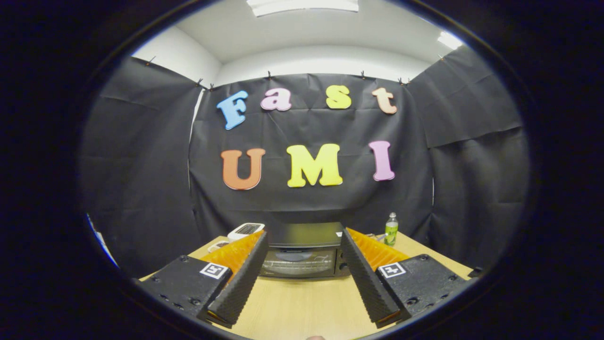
> how far is the green plastic bottle located at x=390, y=229 from the black toaster oven located at x=302, y=250 in real life
The vector from the black toaster oven located at x=302, y=250 to the green plastic bottle located at x=390, y=229 has a length of 18.1 in.
> Which lies at the greater depth: the green plastic bottle located at x=390, y=229 or the black toaster oven located at x=302, y=250?
Between the green plastic bottle located at x=390, y=229 and the black toaster oven located at x=302, y=250, the more distant from the lens is the green plastic bottle.
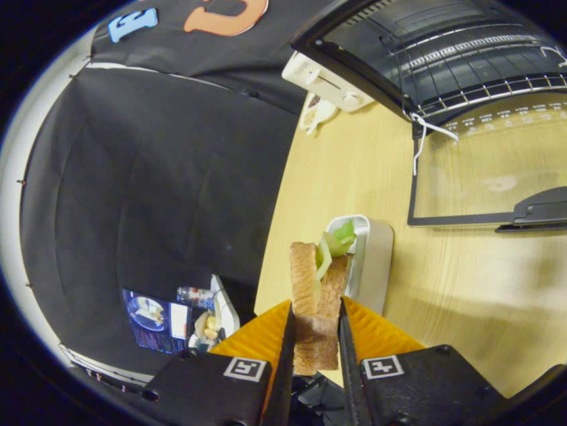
> how far is point x=312, y=327 from the sandwich located at x=315, y=293 in real life
The vector from the sandwich located at x=315, y=293 to point x=312, y=327 has a length of 1.0 in.
> Which lies at the greater depth: the sandwich located at x=315, y=293 or point x=369, y=105?
Between the sandwich located at x=315, y=293 and point x=369, y=105, the more distant from the lens is point x=369, y=105.
